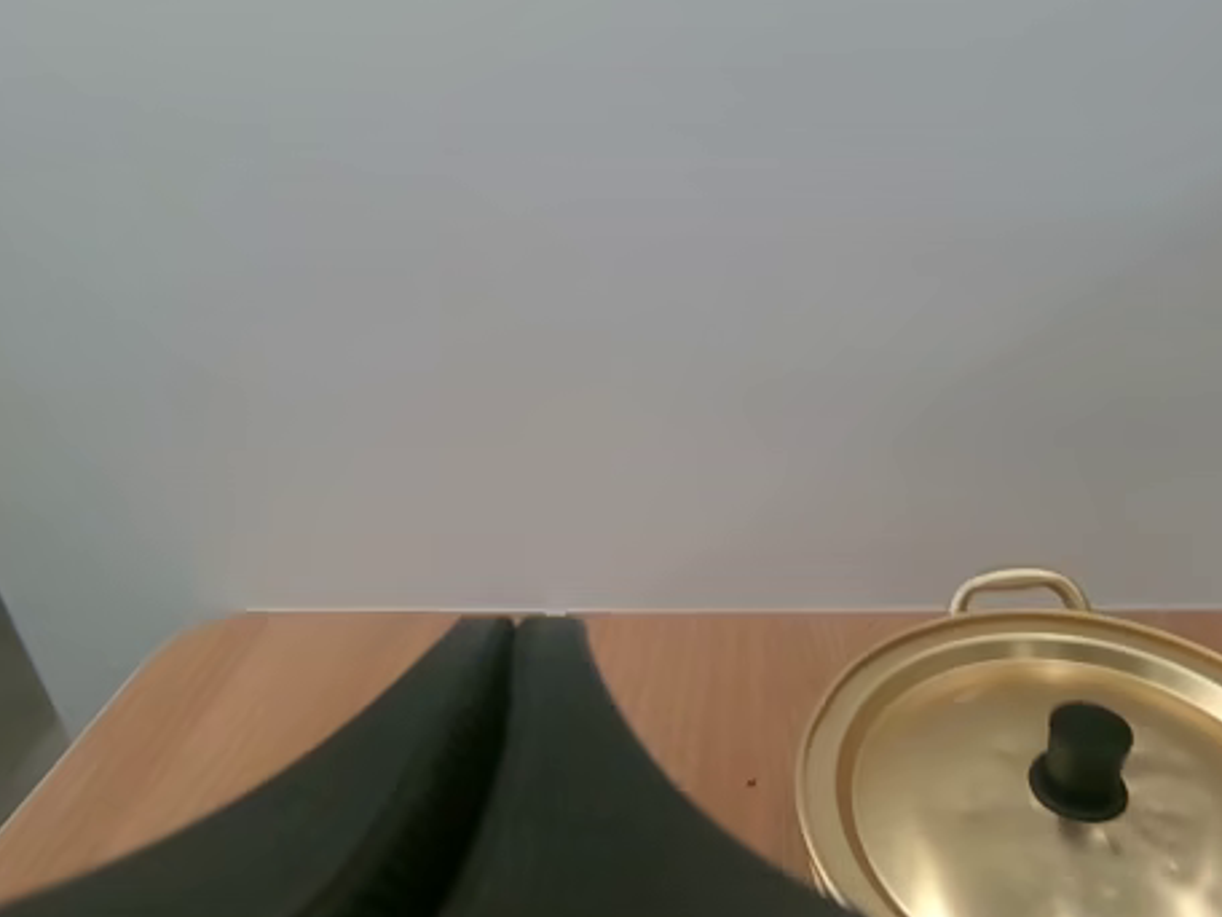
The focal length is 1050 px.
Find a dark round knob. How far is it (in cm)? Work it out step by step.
Pixel: (1073, 778)
Opposite edges: (1075, 818), (1086, 703)
Size in the image = sqrt((1086 - 1075)**2 + (818 - 703)**2) = 116 px
True size ~ 3.4 cm
Distance from the camera = focal length * true size / size in the image = 1050 * 3.4 / 116 = 30.8 cm
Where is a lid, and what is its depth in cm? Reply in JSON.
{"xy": [1097, 835], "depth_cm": 30.6}
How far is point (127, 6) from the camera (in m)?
0.46
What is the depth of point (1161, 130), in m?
0.42
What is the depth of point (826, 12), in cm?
41.9
